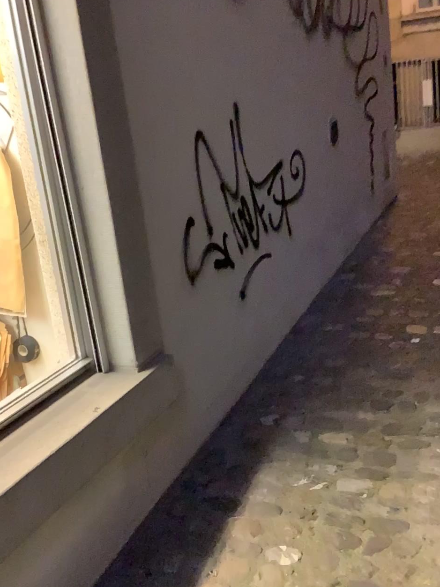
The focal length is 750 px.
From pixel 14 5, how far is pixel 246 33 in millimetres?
1151

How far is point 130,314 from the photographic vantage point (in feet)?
6.69

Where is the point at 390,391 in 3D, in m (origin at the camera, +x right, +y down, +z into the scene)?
(0.58, 0.34, 2.55)

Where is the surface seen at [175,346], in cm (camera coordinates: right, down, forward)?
(-13, 16, 227)

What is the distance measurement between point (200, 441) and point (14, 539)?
0.92 metres

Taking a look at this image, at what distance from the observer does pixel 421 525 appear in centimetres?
190

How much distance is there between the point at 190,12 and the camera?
7.67ft

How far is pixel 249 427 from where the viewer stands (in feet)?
8.05

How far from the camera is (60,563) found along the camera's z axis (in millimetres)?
1748

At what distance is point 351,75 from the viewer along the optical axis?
4121 millimetres

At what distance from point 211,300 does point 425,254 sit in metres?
1.74

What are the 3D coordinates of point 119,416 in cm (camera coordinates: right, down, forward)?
(-25, 31, 189)

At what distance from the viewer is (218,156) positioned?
8.40ft

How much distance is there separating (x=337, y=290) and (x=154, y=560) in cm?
190

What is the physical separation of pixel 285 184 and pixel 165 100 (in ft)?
3.41

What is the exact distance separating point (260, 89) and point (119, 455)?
1.59 metres

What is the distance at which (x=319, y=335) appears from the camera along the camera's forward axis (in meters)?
3.04

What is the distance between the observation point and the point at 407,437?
2281mm
